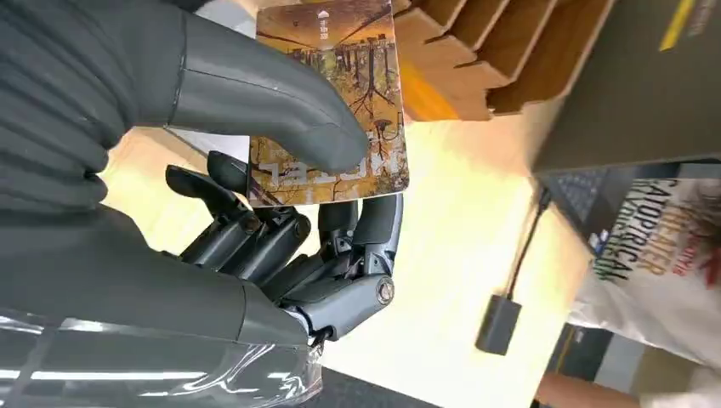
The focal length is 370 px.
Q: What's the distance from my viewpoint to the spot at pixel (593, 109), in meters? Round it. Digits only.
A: 0.39
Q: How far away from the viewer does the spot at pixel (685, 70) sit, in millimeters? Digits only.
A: 320
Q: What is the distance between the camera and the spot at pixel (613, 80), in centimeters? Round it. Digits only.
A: 39
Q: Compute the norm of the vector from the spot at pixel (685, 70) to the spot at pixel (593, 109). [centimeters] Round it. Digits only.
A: 8
